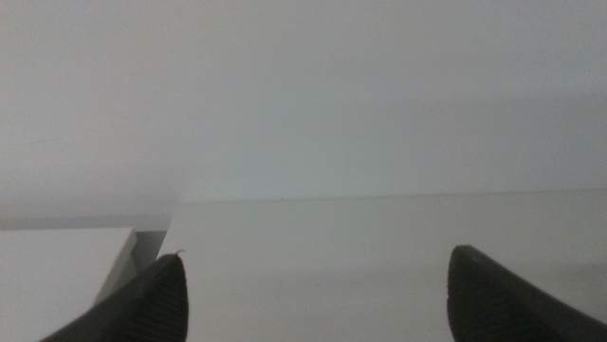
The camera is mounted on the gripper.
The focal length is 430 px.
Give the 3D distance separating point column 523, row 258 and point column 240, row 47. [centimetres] 47.1 centimetres.
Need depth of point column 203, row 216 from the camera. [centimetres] 68.1 centimetres.
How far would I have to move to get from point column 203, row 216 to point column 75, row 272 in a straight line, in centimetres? 19.0 centimetres.
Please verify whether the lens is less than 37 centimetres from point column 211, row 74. No.
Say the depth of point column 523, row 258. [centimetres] 57.2 centimetres.
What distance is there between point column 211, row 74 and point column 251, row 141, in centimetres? 11.5 centimetres.
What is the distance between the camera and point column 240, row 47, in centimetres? 58.4 centimetres.
